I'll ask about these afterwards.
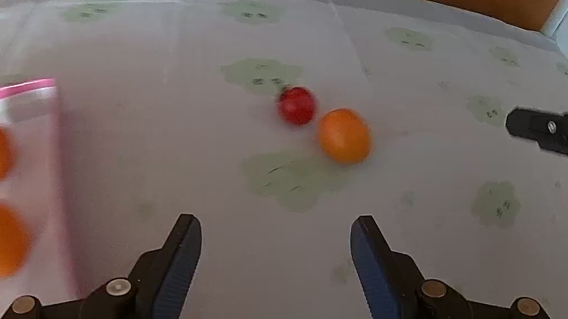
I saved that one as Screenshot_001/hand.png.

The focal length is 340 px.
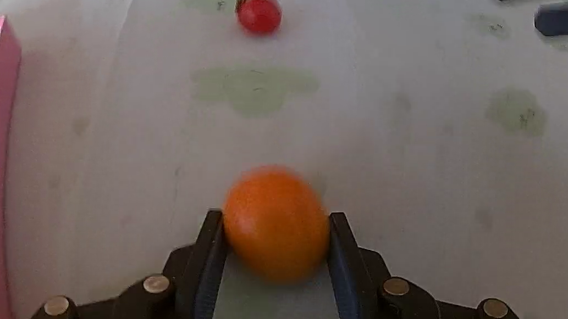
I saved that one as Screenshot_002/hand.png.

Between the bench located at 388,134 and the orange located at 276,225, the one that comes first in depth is the orange.
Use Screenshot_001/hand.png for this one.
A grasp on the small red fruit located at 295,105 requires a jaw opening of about 3 cm.
